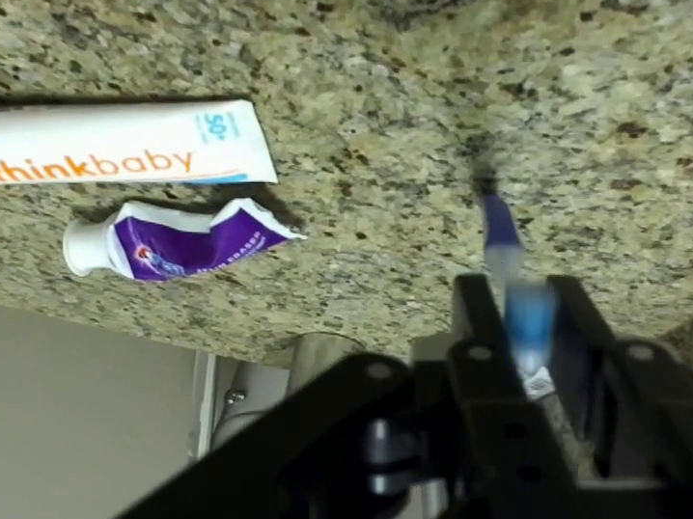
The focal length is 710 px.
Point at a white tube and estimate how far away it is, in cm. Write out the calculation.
Pixel: (176, 142)
Edges: (78, 106), (81, 181)
Size in the image = √((81 − 78)² + (181 − 106)²) = 75 px
True size ≈ 3.3 cm
Distance from the camera = focal length × true size / size in the image = 710 × 3.3 / 75 = 31.2 cm
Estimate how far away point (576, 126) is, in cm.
28.1
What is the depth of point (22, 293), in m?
0.511
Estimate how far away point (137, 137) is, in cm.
29.3
